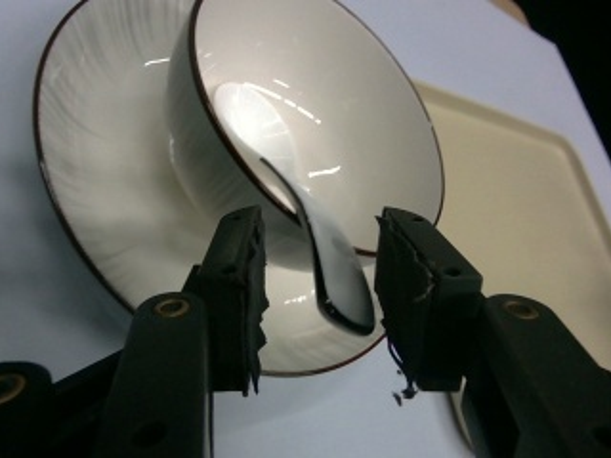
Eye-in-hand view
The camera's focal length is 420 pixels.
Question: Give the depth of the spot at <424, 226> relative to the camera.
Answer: About 9.4cm.

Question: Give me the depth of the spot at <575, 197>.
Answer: About 50.3cm.

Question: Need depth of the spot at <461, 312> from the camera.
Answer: About 7.5cm.

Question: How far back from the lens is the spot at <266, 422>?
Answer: About 16.3cm.

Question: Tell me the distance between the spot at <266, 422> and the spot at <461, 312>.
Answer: About 11.6cm.

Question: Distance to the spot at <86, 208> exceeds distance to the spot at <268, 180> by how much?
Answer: About 3.0cm.

